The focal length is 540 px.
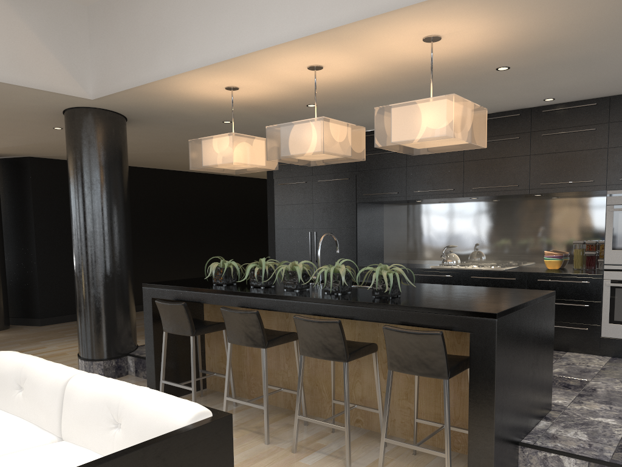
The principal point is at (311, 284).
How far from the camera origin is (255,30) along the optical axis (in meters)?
3.66

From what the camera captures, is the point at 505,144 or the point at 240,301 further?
the point at 505,144

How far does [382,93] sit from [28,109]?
348cm

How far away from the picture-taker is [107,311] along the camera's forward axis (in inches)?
216

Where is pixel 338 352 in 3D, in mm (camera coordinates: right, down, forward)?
(171, 426, 3389)

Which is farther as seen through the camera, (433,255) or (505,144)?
(433,255)

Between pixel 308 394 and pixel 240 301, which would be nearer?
pixel 240 301

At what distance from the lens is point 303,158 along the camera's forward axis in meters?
4.21

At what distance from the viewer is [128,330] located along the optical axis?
575cm

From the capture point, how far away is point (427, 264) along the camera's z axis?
712 centimetres

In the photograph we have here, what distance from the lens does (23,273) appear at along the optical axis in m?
8.79

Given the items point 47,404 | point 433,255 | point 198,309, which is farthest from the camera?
point 433,255

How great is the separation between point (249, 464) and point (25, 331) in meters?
6.38

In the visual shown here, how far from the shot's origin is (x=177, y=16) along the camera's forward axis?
13.5 ft

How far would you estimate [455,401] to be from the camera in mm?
3610

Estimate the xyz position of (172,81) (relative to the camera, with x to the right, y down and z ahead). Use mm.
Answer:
(-1138, -1664, 4396)

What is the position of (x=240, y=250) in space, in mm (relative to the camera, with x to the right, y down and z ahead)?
(-1623, -782, 12299)

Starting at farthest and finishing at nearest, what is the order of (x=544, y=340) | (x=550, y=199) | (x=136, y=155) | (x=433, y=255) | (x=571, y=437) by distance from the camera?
(x=136, y=155) → (x=433, y=255) → (x=550, y=199) → (x=544, y=340) → (x=571, y=437)

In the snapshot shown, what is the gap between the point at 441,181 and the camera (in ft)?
20.3

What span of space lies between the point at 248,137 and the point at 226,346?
1.76 m

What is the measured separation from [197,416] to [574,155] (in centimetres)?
474

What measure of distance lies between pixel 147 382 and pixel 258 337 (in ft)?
5.07

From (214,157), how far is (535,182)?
3322 millimetres
